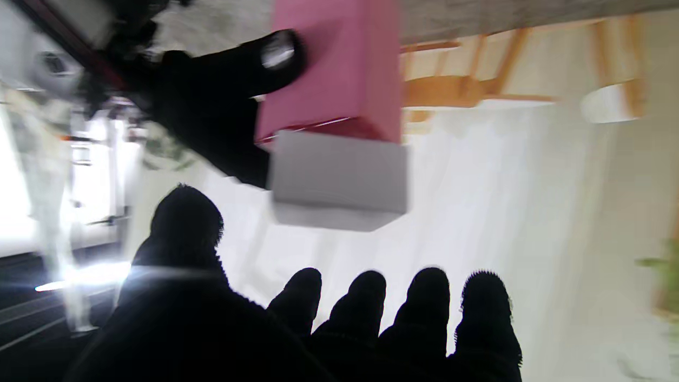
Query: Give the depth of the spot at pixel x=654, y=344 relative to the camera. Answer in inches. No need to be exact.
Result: about 12 in
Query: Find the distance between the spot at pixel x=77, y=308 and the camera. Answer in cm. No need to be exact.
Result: about 129 cm
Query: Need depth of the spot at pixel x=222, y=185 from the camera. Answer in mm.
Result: about 863 mm
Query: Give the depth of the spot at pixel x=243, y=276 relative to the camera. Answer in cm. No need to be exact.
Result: about 72 cm
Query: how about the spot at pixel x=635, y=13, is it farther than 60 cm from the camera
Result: no
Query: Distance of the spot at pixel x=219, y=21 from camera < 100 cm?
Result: yes
